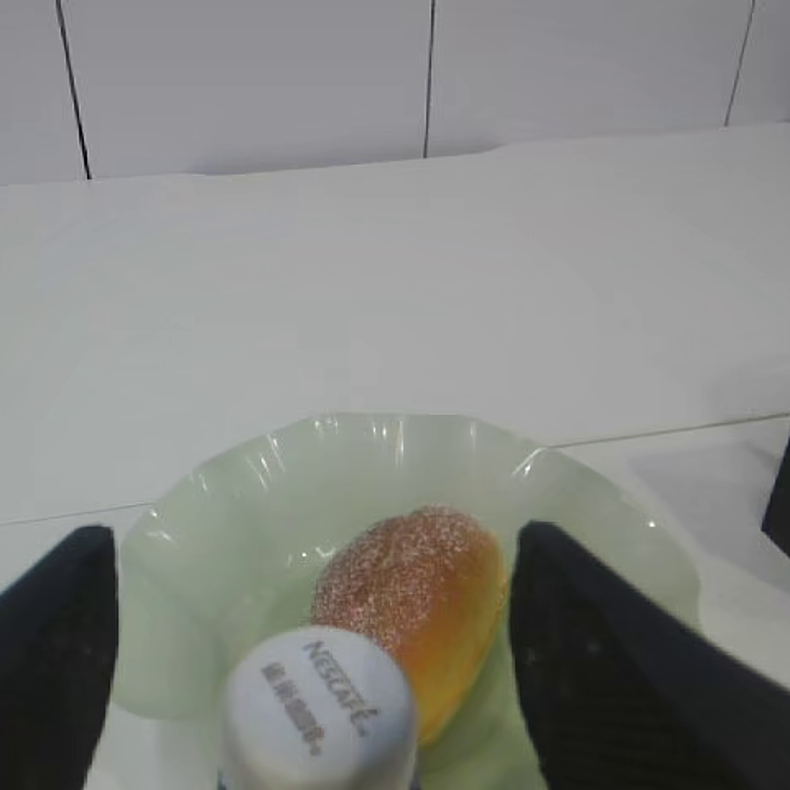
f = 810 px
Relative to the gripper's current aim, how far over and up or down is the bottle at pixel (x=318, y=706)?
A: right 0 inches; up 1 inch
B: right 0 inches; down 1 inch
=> B
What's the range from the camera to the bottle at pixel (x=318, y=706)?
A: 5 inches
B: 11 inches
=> A
